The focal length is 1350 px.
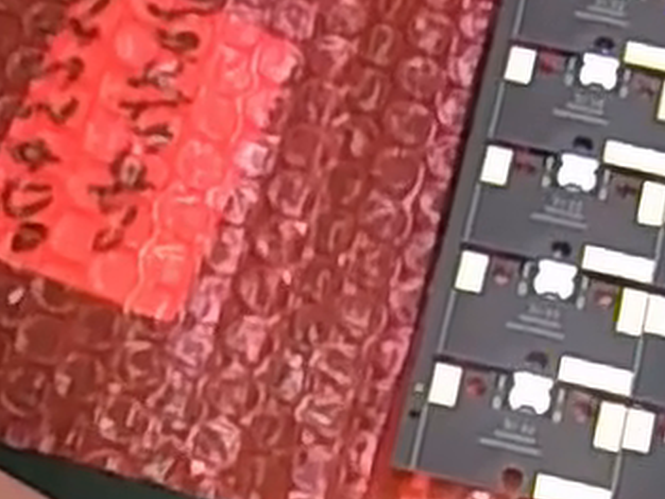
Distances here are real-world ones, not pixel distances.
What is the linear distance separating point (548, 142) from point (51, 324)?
109 millimetres

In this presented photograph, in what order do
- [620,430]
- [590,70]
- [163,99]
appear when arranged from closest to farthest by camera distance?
[620,430]
[590,70]
[163,99]

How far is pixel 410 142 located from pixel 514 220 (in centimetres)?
4.5

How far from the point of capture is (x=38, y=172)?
292 mm

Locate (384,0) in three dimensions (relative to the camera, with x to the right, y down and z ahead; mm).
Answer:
(12, -57, 309)

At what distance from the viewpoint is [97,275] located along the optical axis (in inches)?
11.27

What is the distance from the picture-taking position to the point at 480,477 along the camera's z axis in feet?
0.793

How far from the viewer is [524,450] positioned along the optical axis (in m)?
0.243

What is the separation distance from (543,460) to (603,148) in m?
0.063

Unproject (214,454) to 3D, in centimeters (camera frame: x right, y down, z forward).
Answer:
(-2.4, 4.2, 27.4)

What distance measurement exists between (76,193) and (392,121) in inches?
2.75

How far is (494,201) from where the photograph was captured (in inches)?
10.24

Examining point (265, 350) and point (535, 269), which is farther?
point (265, 350)

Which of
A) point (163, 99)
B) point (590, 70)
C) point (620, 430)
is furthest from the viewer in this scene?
point (163, 99)

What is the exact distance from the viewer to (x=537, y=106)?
0.874 feet

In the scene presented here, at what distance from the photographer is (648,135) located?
26.4 centimetres

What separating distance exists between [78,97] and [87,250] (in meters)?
0.035

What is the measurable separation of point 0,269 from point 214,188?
48mm

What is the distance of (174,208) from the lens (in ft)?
0.947

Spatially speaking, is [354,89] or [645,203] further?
[354,89]

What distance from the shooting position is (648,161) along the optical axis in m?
0.262

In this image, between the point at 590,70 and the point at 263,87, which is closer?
the point at 590,70

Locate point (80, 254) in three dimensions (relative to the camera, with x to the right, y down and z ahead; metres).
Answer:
(-0.053, 0.001, 0.287)
